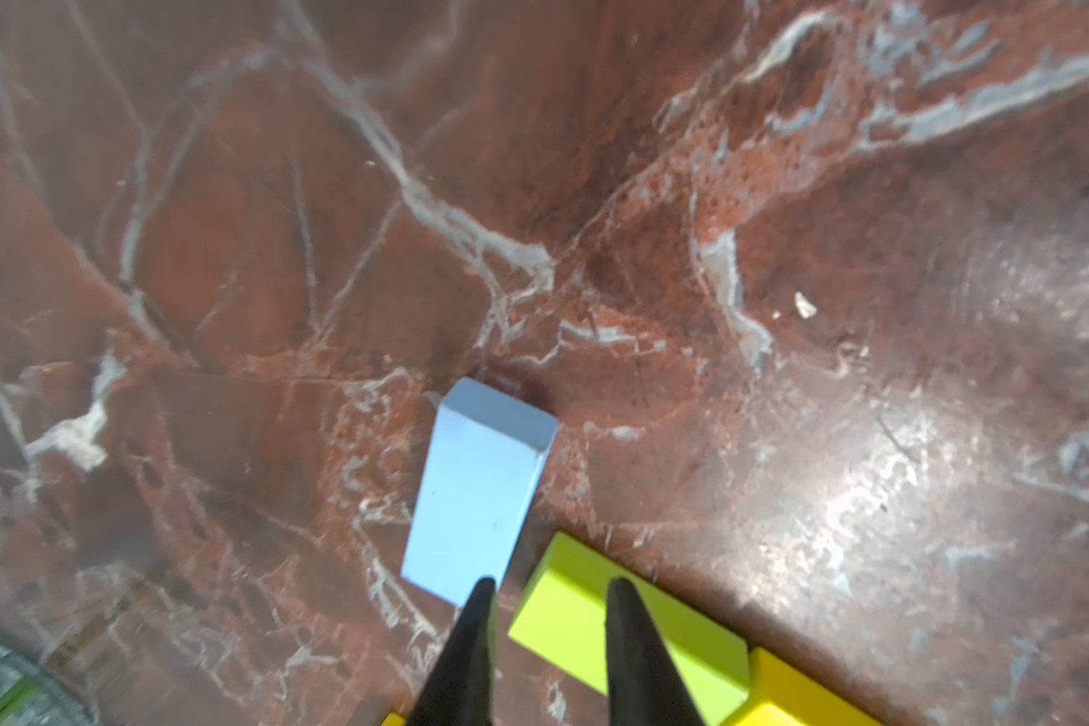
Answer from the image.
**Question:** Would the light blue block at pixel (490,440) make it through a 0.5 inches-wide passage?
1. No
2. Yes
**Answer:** 1

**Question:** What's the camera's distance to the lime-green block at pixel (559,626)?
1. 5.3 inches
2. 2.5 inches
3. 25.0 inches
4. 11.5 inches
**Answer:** 1

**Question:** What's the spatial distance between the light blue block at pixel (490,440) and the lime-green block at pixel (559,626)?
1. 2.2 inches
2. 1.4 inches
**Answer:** 1

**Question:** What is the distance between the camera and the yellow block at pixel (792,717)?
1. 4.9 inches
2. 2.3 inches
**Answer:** 1

